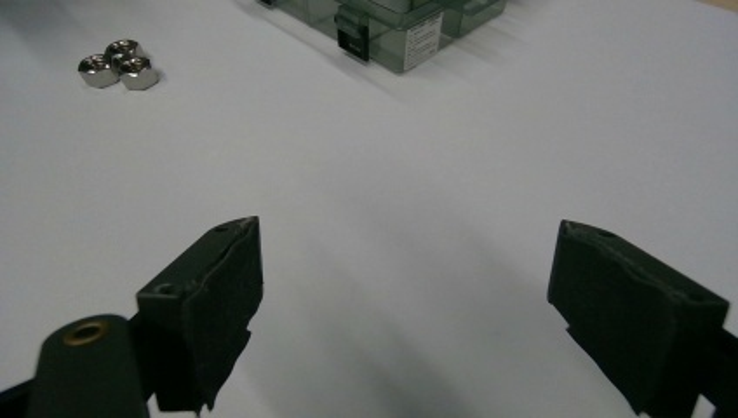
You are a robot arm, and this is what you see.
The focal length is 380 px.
What depth would a depth sensor at the camera report for the surface at 37,133?
A) 0.467 m B) 0.235 m C) 0.118 m
Answer: B
The surface at 465,310 and the organizer box at 422,32: how much farther off is the second one?
A) 0.047 m B) 0.084 m
Answer: B
is the surface at 312,98 behind the surface at 575,314 depth-wise
A) No B) Yes
Answer: B
how far between the surface at 613,145 and the organizer box at 422,32
A) 0.132 m B) 0.233 m C) 0.723 m D) 0.410 m
Answer: A
Not the pixel distance, the real one: how far is the surface at 364,101 from the surface at 67,183?
A) 0.177 m B) 0.086 m
Answer: A
How far away does the surface at 364,101 sit from the point where this was shot?
A) 0.113 m B) 0.239 m C) 0.165 m D) 0.348 m
Answer: B
